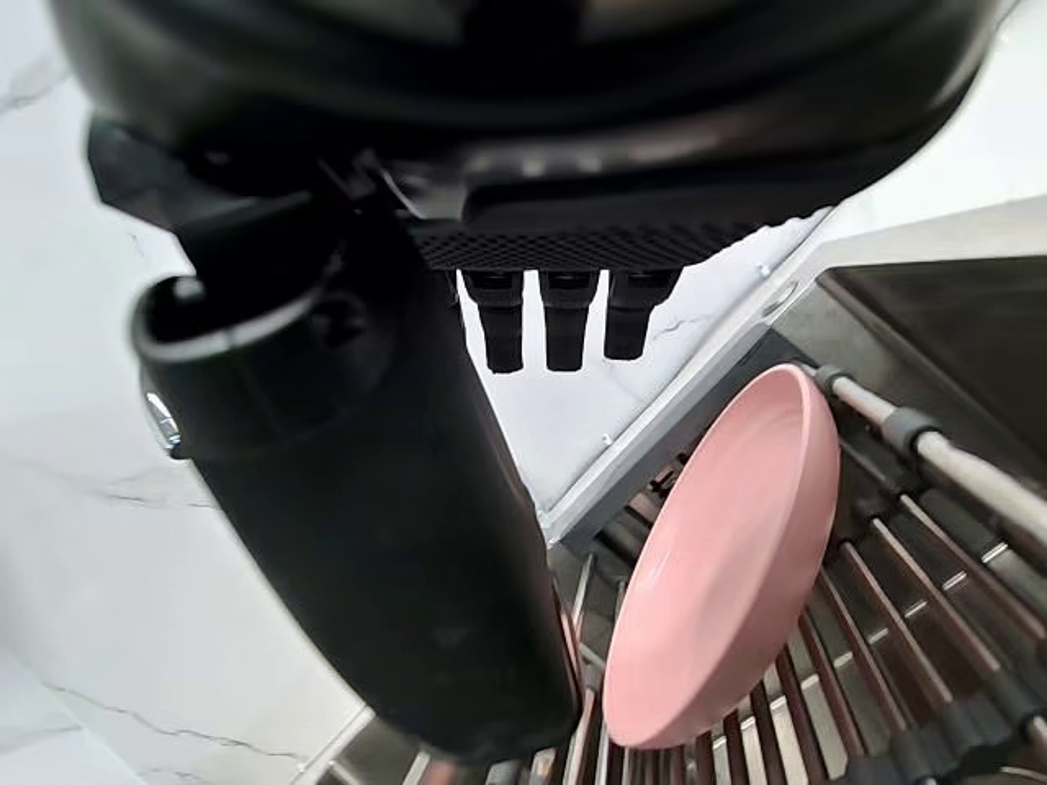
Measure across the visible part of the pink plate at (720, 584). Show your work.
Physical span: about 16.1 cm
Endpoints: (649, 748), (809, 381)
Span in pixels = sqrt((809 - 649)^2 + (748 - 381)^2) = 400 px
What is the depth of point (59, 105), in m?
0.537
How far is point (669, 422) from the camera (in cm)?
36.2
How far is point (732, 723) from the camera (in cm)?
20.0
